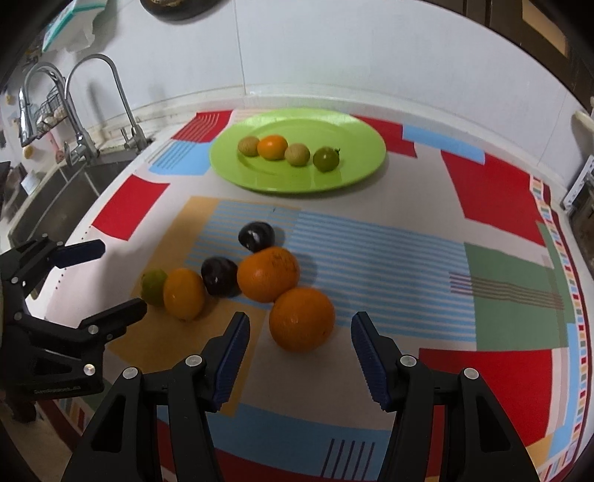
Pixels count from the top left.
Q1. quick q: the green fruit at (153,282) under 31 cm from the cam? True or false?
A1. true

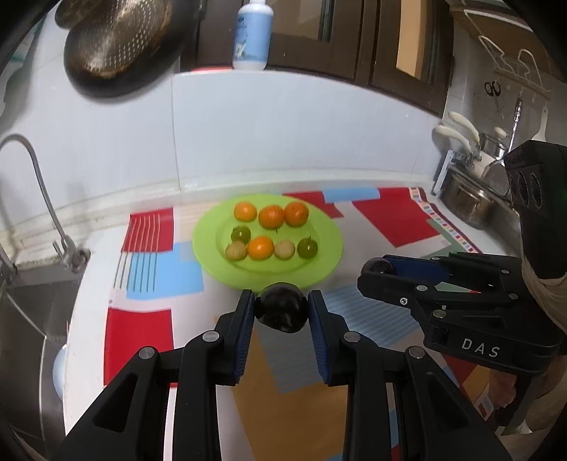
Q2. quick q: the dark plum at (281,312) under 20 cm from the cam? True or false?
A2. true

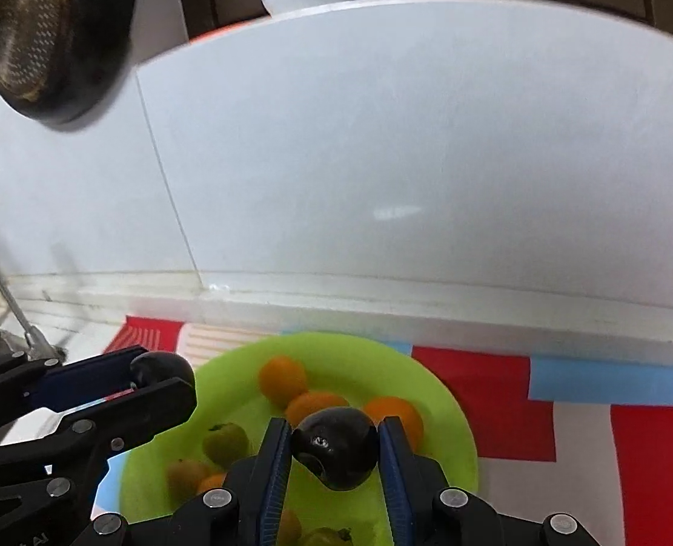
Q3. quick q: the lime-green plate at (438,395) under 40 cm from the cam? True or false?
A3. true

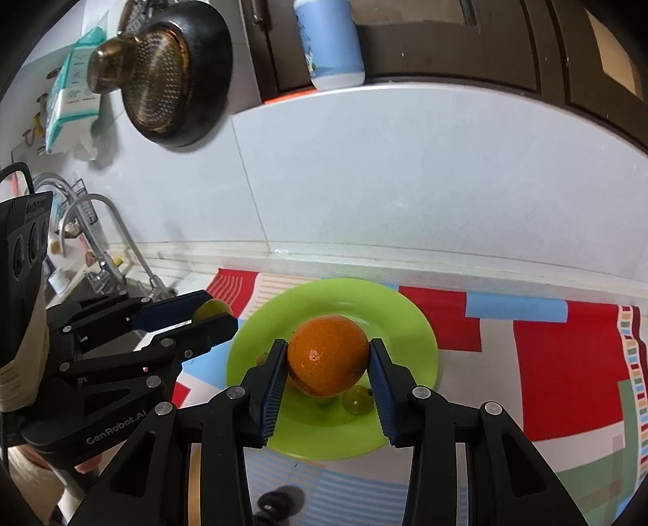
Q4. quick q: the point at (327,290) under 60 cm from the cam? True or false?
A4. true

